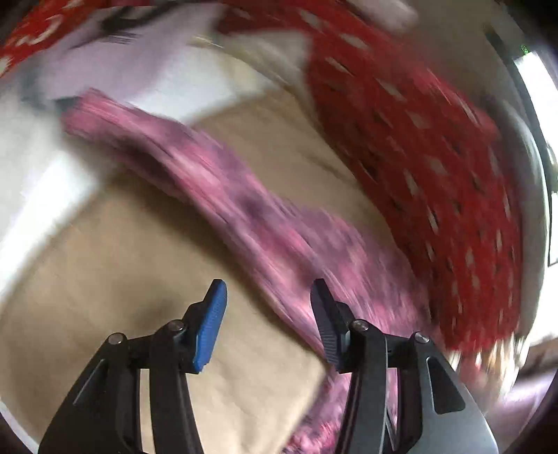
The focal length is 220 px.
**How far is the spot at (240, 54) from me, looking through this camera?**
9.0 in.

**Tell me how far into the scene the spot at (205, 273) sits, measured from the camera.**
5.4 in.

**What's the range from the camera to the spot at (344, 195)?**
9.7 in.

